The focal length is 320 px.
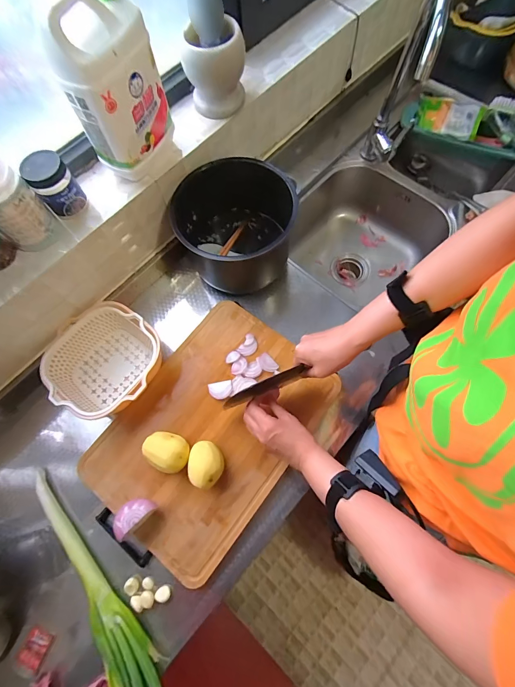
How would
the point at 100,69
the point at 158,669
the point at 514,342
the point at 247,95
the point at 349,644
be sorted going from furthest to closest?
the point at 349,644
the point at 247,95
the point at 158,669
the point at 100,69
the point at 514,342

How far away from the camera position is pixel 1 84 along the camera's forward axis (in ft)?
1.80

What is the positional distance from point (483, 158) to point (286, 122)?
0.55m

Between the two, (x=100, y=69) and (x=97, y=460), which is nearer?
(x=100, y=69)

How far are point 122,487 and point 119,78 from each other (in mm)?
650

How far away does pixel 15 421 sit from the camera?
70.7 centimetres

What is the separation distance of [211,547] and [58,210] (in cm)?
63.4

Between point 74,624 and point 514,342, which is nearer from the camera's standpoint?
point 514,342

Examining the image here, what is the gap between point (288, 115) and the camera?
0.78 m

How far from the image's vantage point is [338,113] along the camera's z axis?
91.7cm

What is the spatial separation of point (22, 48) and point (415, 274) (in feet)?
2.28

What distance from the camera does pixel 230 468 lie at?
586 millimetres

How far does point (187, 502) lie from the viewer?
566 millimetres

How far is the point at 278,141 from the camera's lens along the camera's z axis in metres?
0.79

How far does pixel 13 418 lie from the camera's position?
2.275 ft

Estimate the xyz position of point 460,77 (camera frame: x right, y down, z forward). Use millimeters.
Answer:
(572, -752, 914)

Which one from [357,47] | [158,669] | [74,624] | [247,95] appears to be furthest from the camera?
[357,47]

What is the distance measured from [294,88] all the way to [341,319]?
537 mm

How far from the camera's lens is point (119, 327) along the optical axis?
2.295ft

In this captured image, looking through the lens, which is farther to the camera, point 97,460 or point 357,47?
point 357,47

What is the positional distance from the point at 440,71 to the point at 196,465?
1.21 metres

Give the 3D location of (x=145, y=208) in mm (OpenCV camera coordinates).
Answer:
(-214, -260, 621)

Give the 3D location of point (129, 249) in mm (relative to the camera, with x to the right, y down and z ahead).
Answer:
(-258, -190, 653)
